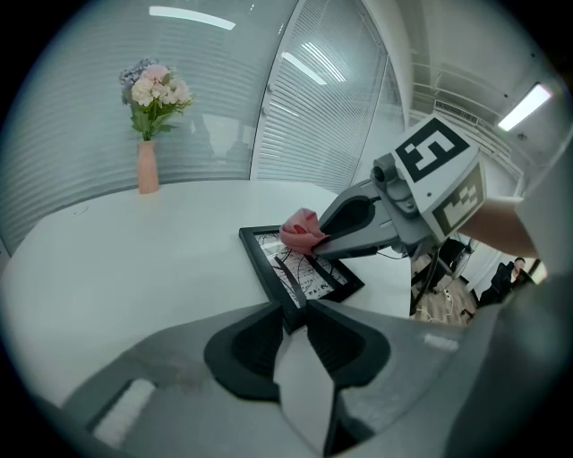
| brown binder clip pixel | Brown binder clip not visible. |
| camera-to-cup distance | Not in the image. |
| measured distance the surface at (x=204, y=282) to the surface at (x=359, y=294) | 18.4 centimeters. |
| cloth pixel | (x=303, y=232) |
